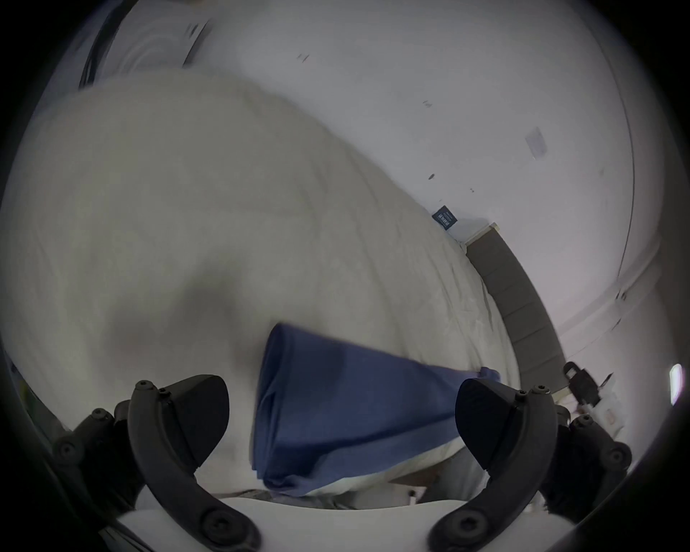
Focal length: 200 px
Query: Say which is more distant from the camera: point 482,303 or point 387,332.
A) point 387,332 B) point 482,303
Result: B) point 482,303
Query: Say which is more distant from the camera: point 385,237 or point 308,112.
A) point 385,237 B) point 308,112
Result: B) point 308,112
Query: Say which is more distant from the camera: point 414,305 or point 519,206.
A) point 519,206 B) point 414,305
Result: A) point 519,206
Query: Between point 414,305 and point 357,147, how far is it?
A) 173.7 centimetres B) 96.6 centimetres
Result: B) 96.6 centimetres
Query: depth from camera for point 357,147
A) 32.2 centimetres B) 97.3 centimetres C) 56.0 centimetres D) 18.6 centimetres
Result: B) 97.3 centimetres
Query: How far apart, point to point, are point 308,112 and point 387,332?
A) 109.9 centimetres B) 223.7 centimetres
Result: A) 109.9 centimetres
